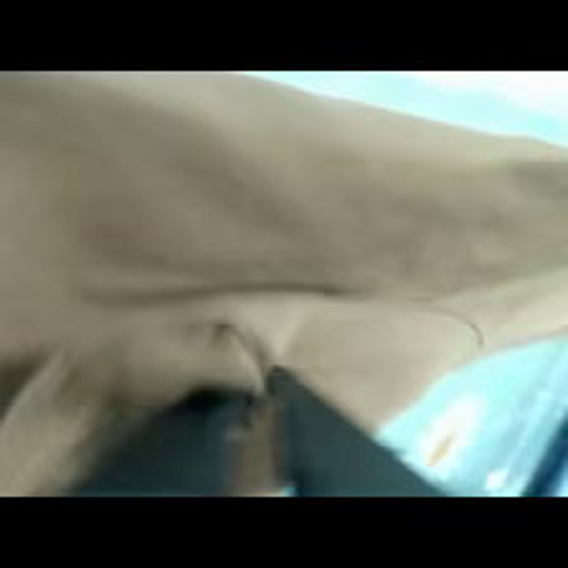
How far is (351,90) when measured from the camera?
0.258 meters

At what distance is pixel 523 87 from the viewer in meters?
0.336

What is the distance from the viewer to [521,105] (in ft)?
1.119

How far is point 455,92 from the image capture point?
30.1 centimetres

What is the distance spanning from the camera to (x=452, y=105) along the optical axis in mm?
304
